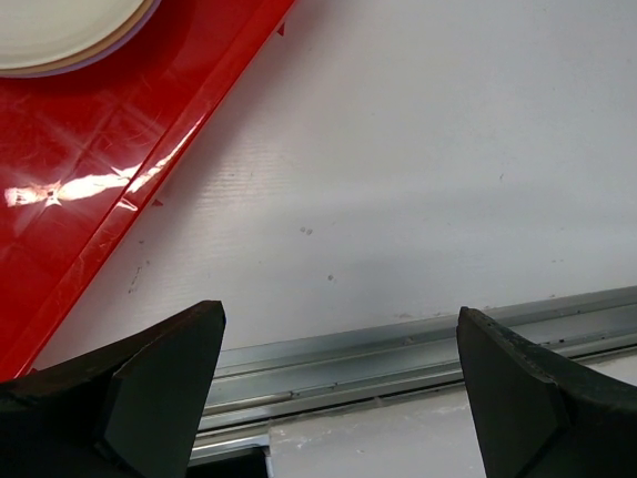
Left or right: which way does the metal rail located at (444, 338) travel to reach the bin located at (99, 139) in this shot?
[A] left
[B] right
A

In this photo, which way must the bin located at (99, 139) travel vertically to reach the metal rail located at (444, 338): up or down?
[A] down
[B] up
A

Determine whether a 26 centimeters forward translation of the gripper leaves the fingertips short of the point level with the metal rail located at (444, 338).
[A] No
[B] Yes
A

